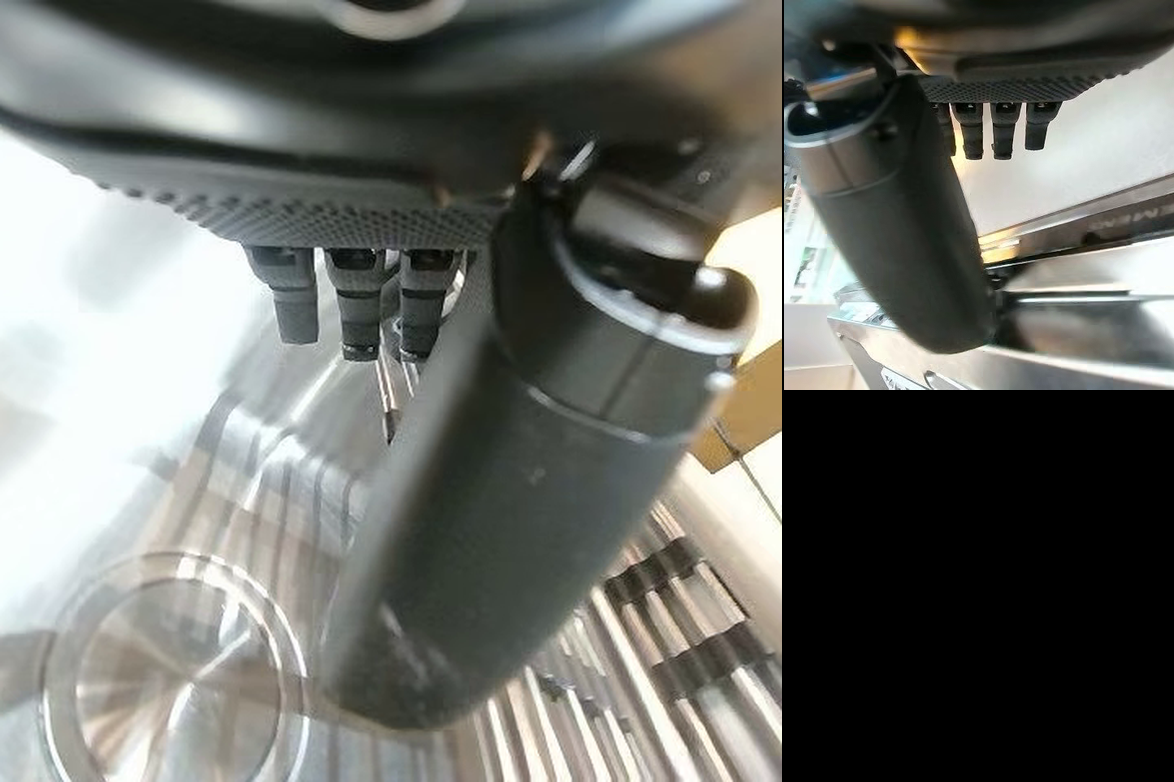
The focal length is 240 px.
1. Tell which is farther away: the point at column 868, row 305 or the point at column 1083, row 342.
point at column 868, row 305
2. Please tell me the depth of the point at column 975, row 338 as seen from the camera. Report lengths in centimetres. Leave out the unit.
9.1
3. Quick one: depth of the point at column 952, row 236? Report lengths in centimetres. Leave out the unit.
6.7
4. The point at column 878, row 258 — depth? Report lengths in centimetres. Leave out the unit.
6.1
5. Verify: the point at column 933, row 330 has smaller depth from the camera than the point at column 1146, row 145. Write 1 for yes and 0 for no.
1
